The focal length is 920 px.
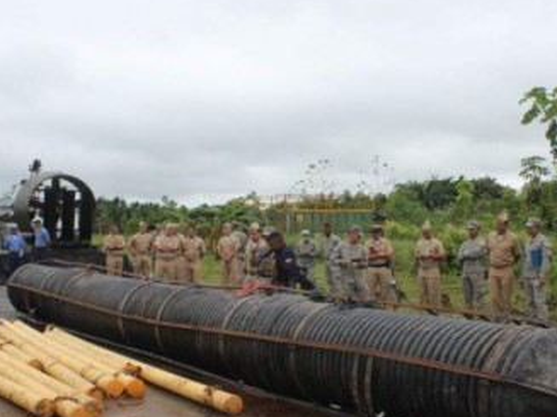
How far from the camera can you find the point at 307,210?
108ft

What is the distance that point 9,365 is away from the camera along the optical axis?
888 cm

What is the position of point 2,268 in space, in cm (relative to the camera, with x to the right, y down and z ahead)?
(-616, 133, 2099)

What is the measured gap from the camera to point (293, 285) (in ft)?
37.1

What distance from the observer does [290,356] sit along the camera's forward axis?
762 centimetres

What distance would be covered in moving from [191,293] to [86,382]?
199 cm

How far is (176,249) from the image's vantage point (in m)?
16.7

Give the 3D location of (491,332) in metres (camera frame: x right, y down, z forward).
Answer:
(1.45, 0.85, 6.20)

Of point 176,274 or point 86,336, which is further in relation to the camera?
point 176,274

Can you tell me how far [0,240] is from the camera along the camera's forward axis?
2229cm

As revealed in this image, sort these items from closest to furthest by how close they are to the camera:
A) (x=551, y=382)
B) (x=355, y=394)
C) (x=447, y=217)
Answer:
(x=551, y=382) → (x=355, y=394) → (x=447, y=217)

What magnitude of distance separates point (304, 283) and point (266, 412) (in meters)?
4.50

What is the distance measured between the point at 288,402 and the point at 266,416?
459 millimetres

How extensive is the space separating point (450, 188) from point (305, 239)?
34455mm

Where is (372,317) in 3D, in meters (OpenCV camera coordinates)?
(0.74, 0.86, 7.24)

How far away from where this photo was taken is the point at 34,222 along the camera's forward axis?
18.9 meters

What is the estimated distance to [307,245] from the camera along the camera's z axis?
1603cm

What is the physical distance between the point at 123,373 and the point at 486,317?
11.6ft

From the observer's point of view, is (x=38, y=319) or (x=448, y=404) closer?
(x=448, y=404)

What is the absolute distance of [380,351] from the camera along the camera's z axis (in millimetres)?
6705

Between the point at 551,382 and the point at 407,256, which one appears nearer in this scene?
the point at 551,382

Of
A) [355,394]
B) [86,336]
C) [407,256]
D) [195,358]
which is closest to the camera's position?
[355,394]

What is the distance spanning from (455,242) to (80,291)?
11985 mm
